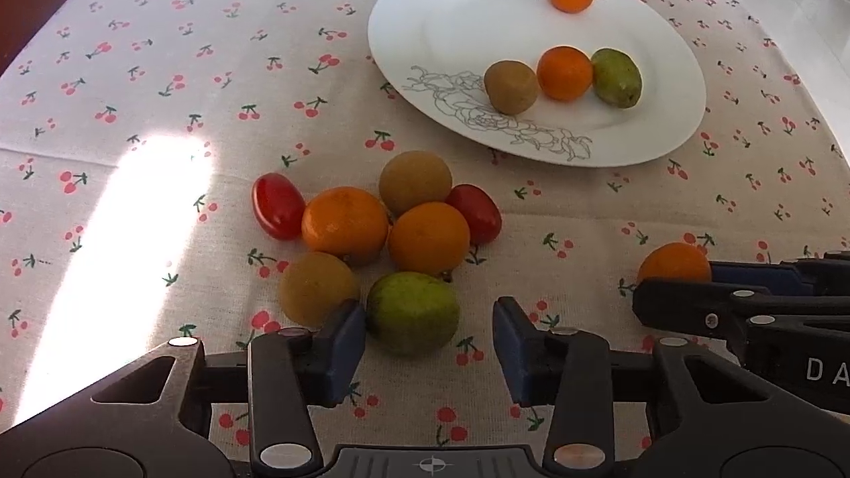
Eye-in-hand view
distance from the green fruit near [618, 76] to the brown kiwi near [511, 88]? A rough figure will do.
approx. 6 centimeters
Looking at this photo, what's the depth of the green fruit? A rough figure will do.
approx. 25 centimeters
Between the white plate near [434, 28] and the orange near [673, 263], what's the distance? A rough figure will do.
approx. 19 centimeters
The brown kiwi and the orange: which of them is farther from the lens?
the brown kiwi
